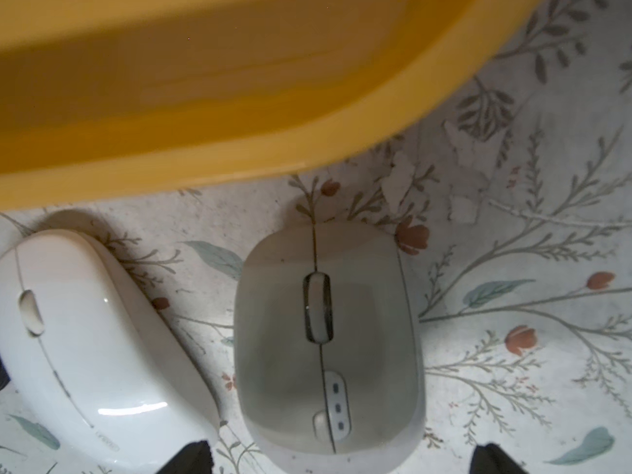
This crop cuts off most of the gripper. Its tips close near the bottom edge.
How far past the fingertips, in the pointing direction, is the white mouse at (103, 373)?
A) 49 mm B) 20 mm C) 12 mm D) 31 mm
D

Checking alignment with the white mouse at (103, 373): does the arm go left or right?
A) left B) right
A

